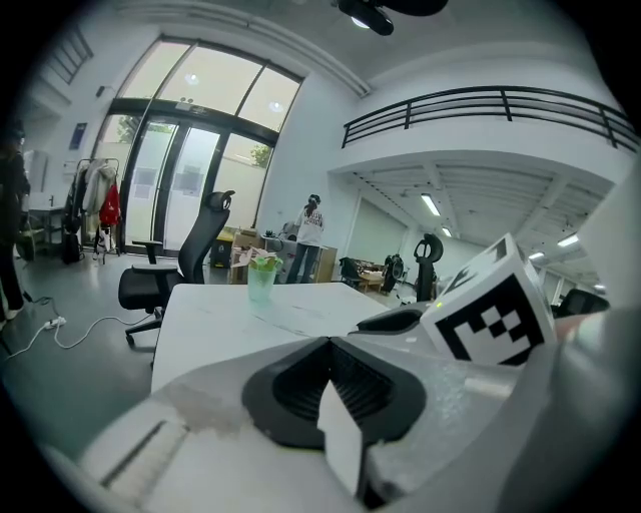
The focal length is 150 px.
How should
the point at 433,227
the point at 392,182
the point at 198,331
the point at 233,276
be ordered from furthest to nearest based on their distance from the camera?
the point at 433,227 → the point at 392,182 → the point at 233,276 → the point at 198,331

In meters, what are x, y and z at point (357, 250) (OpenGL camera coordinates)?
(0.906, 0.217, -4.047)

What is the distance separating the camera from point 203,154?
6.017ft

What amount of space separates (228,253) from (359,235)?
3067 mm

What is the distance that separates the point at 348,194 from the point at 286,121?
78.53 inches

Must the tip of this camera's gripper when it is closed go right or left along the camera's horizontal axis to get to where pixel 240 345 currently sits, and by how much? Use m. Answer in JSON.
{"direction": "left", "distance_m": 0.164}

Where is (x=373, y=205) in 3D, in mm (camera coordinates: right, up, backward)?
(1359, 1466, -3932)

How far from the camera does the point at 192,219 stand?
2055 millimetres

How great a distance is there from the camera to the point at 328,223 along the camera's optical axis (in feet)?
10.74

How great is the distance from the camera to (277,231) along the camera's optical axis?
2.75 meters

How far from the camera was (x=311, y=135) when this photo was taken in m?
2.50

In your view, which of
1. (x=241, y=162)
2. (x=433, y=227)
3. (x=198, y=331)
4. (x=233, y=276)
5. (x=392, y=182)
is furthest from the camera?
(x=433, y=227)

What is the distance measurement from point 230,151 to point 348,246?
3241 mm

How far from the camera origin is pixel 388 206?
4.17m

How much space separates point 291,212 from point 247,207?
834 mm

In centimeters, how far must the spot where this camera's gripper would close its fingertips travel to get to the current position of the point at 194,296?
40.8

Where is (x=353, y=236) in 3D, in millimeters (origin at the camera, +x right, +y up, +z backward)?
(755, 568, -3828)

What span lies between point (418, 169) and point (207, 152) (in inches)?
141.17

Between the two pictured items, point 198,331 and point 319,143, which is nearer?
point 198,331

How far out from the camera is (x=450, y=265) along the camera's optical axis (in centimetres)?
396.5

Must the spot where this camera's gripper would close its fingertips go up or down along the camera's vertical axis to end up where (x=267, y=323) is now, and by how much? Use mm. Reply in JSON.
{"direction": "down", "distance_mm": 98}

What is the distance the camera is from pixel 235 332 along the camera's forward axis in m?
0.27

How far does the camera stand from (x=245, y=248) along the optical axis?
217.5 centimetres

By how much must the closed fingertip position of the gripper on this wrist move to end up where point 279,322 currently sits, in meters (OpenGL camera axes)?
(-0.116, -0.102, -0.238)

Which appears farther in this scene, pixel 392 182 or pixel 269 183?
pixel 392 182

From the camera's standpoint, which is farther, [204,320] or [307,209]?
[307,209]

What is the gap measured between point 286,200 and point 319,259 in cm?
125.6
